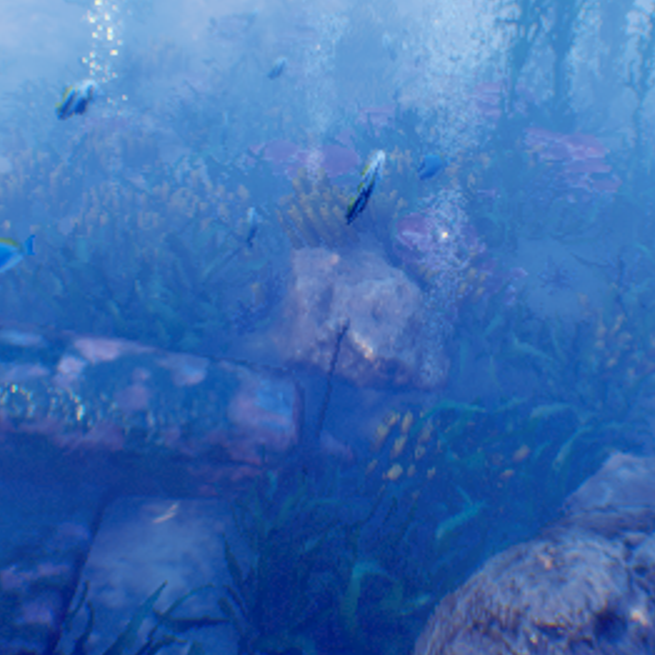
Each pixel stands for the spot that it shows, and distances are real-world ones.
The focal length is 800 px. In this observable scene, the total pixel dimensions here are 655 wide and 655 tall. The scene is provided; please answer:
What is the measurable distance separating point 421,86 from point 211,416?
14.4 meters

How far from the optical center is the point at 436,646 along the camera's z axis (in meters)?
5.49

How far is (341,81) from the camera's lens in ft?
64.1

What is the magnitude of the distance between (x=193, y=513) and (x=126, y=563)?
0.80 meters

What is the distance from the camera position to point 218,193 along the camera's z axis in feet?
44.9

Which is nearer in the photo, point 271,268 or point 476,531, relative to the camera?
point 476,531

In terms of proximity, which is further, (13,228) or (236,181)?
(236,181)

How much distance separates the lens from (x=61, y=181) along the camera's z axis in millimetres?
13678

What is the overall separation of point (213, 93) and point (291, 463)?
42.4ft

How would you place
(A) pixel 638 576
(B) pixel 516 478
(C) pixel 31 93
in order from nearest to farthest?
(A) pixel 638 576
(B) pixel 516 478
(C) pixel 31 93

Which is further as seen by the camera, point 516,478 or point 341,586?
point 516,478

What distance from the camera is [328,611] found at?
6984 millimetres

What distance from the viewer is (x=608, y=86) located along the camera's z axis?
1566 centimetres

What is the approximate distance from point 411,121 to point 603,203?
3.80 meters

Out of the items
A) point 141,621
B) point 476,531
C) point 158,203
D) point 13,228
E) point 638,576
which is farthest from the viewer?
point 158,203

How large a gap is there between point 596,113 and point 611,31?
66.9 inches

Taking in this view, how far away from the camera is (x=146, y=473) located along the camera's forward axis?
26.7 ft

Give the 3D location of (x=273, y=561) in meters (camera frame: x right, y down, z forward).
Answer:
(-0.43, 1.94, 7.38)

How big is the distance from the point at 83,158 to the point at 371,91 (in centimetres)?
767

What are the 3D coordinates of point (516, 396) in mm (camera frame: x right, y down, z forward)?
(2455, 805, 10384)

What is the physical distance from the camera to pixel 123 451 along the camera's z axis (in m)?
8.03

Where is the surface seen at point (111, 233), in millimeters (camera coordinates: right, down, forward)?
(-3108, -1455, 11822)

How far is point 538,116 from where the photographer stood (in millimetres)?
13524
